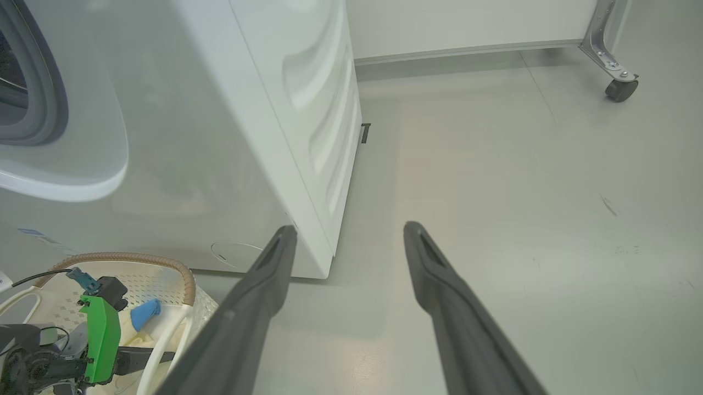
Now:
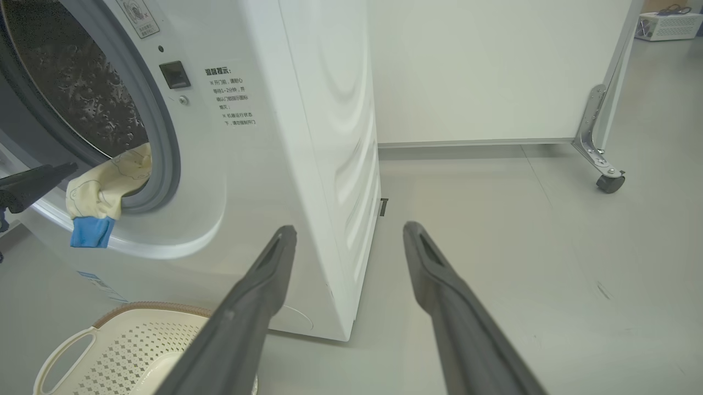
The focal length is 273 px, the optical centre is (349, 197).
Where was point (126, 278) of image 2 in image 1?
[68, 231]
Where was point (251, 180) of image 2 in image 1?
[127, 57]
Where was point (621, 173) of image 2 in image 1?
[635, 77]
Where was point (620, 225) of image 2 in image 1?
[632, 133]
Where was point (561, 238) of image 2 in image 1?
[566, 151]
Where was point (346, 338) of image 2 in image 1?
[324, 276]
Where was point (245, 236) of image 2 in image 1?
[161, 156]
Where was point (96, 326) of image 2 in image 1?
[38, 285]
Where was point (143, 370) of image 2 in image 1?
hidden
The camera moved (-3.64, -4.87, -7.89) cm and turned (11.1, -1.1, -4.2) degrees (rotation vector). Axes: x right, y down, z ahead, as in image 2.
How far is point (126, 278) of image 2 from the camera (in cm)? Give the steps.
Same point in image 1: (68, 231)
Lens distortion: too large to triangulate
Estimated depth ≈ 49.8 cm
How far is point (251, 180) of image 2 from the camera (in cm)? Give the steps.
Same point in image 1: (127, 57)
Lens distortion: too large to triangulate
Estimated depth ≈ 26.3 cm
